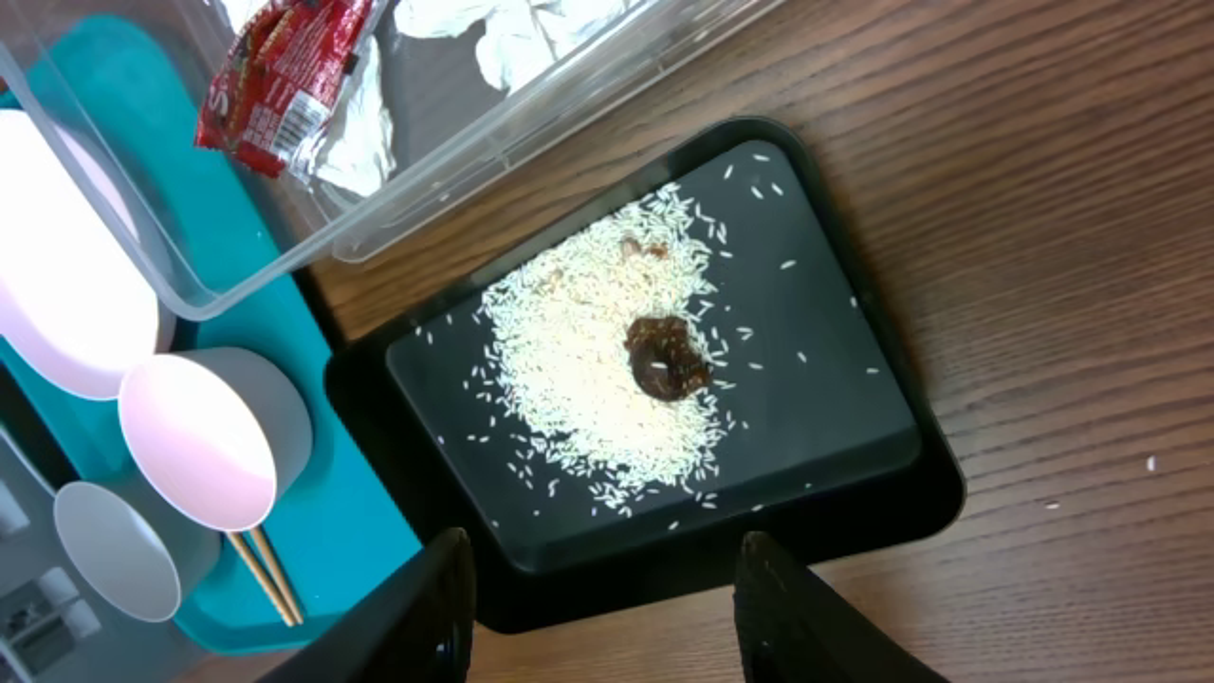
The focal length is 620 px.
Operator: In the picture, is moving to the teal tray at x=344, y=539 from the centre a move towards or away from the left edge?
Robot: towards
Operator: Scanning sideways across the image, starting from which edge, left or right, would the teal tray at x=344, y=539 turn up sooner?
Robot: left
